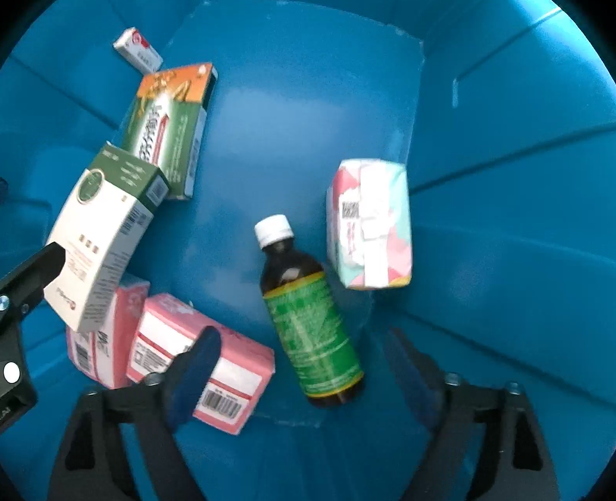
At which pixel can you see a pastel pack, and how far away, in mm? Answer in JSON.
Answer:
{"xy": [366, 227], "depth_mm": 128}

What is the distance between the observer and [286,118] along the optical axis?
0.200 m

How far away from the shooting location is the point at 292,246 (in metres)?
0.180

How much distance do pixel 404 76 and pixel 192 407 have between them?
33.0 cm

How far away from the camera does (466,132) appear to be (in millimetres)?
121

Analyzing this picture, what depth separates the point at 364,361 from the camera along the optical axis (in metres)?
0.190

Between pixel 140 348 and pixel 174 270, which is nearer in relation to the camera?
pixel 140 348

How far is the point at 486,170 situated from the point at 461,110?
0.215ft

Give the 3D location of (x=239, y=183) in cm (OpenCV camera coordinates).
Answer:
(-6.0, -6.0, 20.1)

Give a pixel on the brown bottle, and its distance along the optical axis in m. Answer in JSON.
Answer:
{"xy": [308, 309], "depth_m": 0.161}

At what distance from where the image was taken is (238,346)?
174 mm

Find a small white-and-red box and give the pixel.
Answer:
(138, 50)

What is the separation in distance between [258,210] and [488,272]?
17.7 centimetres

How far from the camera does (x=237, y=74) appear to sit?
19.3 centimetres

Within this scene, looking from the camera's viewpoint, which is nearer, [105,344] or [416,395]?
[416,395]

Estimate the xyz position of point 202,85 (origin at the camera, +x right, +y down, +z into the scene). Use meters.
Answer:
(-0.098, -0.159, 0.173)

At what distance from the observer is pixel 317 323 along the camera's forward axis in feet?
0.531

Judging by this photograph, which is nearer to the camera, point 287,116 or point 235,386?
point 235,386

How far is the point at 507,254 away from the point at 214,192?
0.217 meters

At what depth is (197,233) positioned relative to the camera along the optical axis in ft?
0.657
